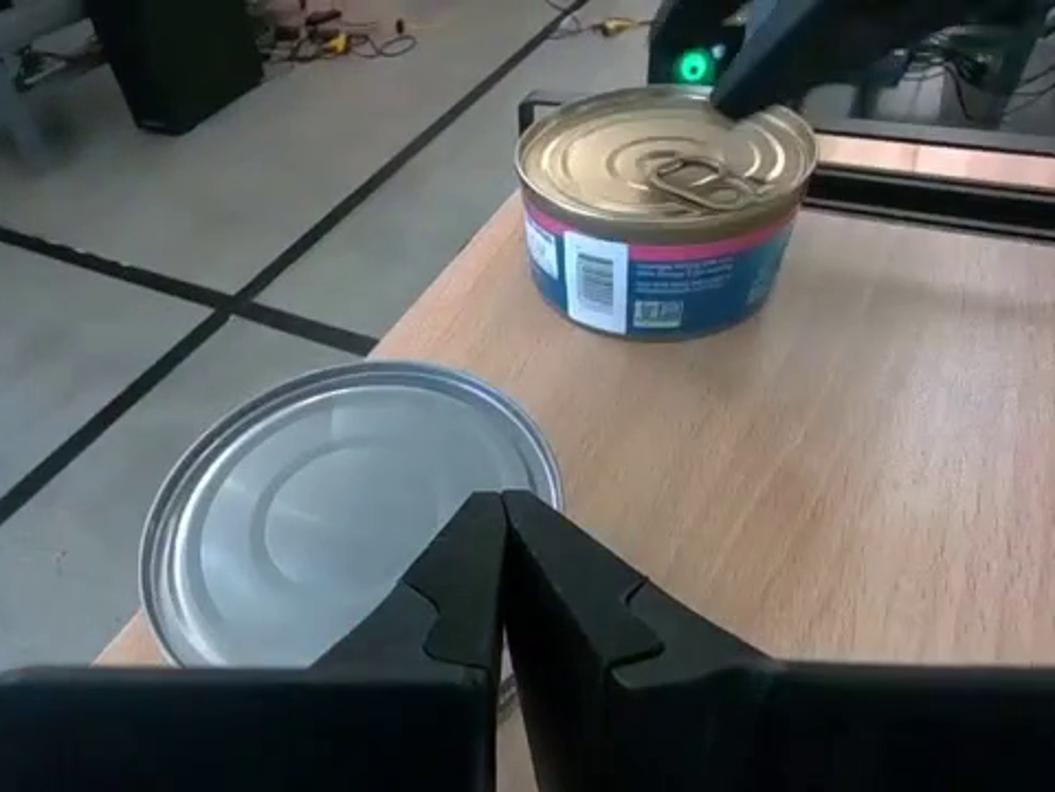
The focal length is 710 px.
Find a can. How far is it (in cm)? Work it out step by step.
Position in the image: (664, 185)
Edge pixels: (526, 212), (794, 212)
Size in pixels = 794 - 526 = 268 px
True size ≈ 7.4 cm
Distance from the camera = focal length · true size / size in pixels = 710 · 7.4 / 268 = 19.6 cm
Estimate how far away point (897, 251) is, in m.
0.231
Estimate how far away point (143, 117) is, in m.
3.107
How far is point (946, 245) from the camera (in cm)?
23.1
